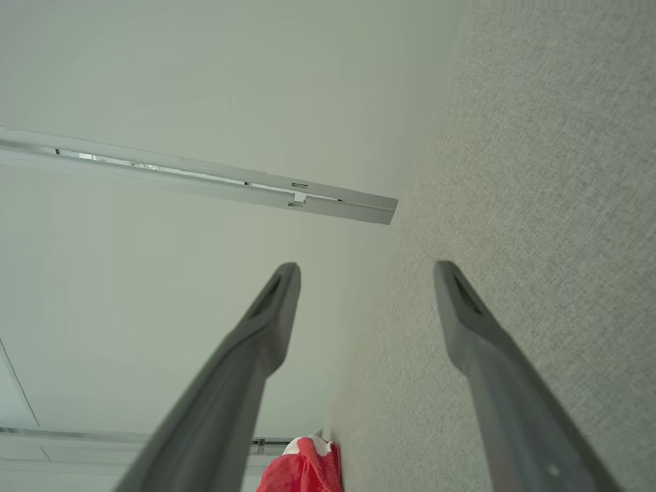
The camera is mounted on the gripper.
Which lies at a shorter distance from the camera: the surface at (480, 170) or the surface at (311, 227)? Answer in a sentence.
Weighing the surface at (480, 170) against the surface at (311, 227) for camera distance, the nearer is the surface at (480, 170).
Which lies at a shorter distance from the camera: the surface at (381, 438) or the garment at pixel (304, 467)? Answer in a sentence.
Weighing the surface at (381, 438) against the garment at pixel (304, 467) for camera distance, the nearer is the surface at (381, 438).
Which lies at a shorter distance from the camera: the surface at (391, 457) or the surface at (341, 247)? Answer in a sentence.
Weighing the surface at (391, 457) against the surface at (341, 247) for camera distance, the nearer is the surface at (391, 457).
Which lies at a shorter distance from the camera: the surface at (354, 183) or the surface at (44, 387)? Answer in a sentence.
Weighing the surface at (354, 183) against the surface at (44, 387) for camera distance, the nearer is the surface at (354, 183).
